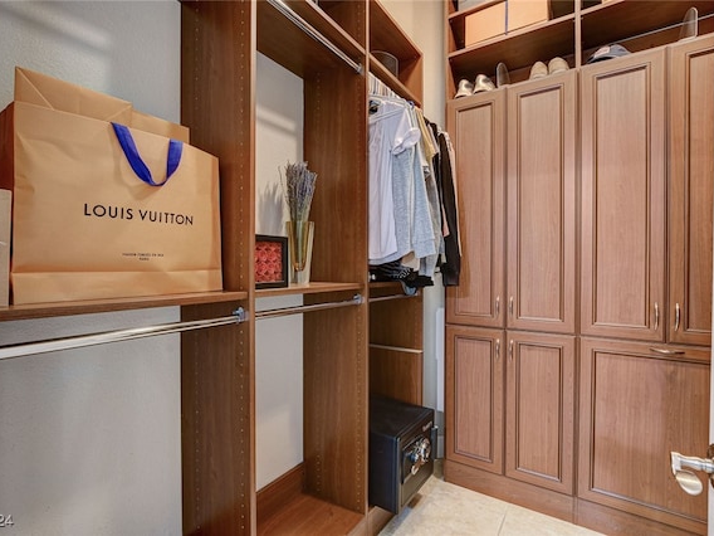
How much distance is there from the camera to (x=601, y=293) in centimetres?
191

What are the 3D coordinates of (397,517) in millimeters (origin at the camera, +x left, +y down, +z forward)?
(-203, 1261, 1945)

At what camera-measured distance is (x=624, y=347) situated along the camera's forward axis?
1.86m

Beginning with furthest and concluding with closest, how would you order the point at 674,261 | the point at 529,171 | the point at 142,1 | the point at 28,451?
the point at 529,171
the point at 674,261
the point at 142,1
the point at 28,451

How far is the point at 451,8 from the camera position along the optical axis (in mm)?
2398

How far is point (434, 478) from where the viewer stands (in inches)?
91.9

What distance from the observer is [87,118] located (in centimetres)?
81

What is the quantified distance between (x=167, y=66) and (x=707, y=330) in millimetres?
2362

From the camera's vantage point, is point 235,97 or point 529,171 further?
point 529,171

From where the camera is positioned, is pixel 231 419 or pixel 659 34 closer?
pixel 231 419

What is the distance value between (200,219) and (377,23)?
1.47m

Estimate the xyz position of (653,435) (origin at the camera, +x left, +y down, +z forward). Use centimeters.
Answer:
(-134, 76, 179)

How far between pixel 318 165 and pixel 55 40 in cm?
104

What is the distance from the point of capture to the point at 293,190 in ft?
4.88

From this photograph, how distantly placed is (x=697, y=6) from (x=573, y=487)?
2.46 metres

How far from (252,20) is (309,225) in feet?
2.31

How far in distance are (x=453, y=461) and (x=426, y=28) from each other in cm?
276

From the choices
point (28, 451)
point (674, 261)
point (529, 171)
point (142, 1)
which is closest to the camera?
point (28, 451)

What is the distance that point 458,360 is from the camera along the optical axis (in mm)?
2278

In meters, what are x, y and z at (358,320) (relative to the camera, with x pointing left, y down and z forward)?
(-0.01, 0.23, 1.70)

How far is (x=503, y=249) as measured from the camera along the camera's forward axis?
2156 millimetres

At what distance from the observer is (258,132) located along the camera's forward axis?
1.66 meters

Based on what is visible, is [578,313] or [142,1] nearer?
[142,1]
